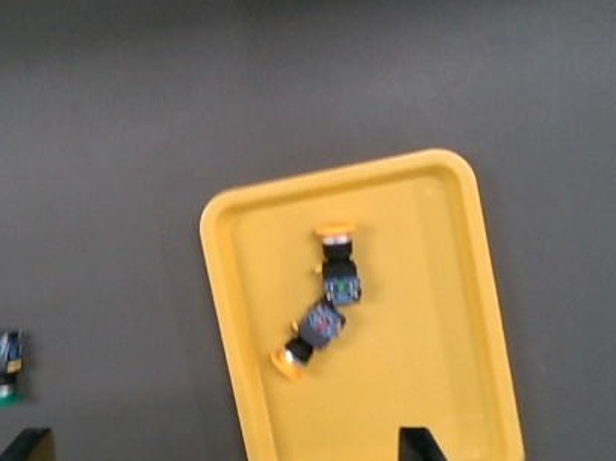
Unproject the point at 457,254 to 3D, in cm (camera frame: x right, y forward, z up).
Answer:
(14.5, 58.7, -2.4)

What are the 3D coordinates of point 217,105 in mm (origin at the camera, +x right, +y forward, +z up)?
(-93, 590, 127)

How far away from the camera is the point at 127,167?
0.598m

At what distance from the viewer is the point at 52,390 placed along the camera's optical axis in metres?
0.617

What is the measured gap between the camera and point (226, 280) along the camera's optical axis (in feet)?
1.887

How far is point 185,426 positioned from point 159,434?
0.100 ft

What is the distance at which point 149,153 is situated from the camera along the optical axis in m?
0.597

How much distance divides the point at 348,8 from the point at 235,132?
0.536ft

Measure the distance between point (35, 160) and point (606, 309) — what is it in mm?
596

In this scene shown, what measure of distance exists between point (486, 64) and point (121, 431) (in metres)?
0.532

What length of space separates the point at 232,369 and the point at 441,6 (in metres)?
0.408

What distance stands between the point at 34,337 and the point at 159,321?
14.5cm

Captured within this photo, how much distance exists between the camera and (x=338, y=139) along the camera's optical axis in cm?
58.8

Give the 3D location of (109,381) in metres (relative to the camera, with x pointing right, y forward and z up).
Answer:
(-0.215, 0.614, -0.164)

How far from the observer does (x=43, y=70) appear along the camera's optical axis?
0.595 metres

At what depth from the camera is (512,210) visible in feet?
1.922

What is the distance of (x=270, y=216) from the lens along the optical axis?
1.944ft

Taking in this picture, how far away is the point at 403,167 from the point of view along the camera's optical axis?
569mm
